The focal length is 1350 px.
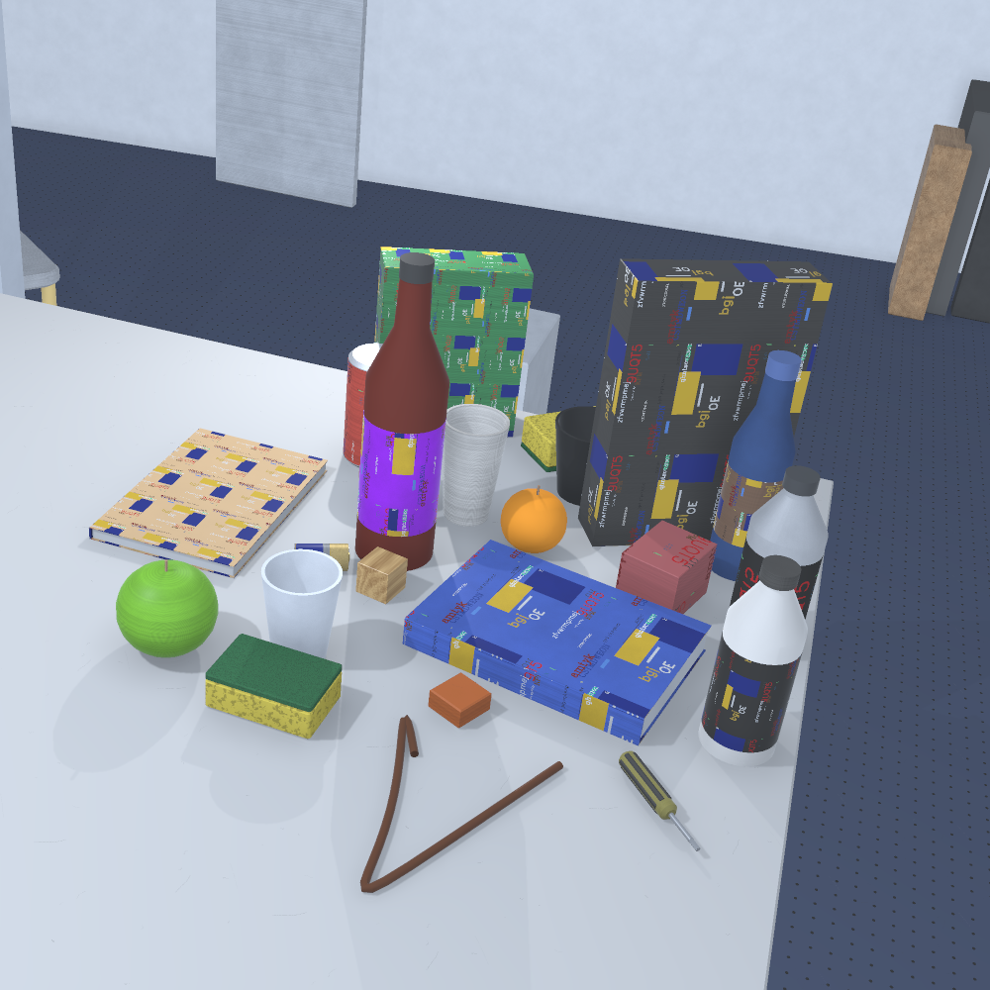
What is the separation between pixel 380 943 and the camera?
911mm

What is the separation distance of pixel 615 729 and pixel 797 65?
3.712 metres

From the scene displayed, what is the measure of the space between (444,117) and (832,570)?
2415 millimetres

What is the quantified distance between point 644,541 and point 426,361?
270 mm

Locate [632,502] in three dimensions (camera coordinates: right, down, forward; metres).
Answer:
(0.136, 0.007, 1.341)

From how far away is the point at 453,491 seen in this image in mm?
1348

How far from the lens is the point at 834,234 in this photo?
15.135 feet

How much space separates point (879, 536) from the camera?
3061mm

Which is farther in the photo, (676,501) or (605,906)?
(676,501)

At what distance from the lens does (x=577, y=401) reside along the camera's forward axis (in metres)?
3.478

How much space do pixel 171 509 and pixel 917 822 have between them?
1502 millimetres

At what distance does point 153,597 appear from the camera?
1.098 metres

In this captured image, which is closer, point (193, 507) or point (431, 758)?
point (431, 758)

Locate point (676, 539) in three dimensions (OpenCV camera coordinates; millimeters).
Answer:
(172, 42, 1281)

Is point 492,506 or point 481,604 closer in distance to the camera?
point 481,604

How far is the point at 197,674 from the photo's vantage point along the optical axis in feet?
3.701

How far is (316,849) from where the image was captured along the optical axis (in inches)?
38.44

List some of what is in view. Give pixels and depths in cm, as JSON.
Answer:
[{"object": "cup", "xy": [301, 611], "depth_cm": 110.6}, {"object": "bottle", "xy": [404, 427], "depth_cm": 120.5}]
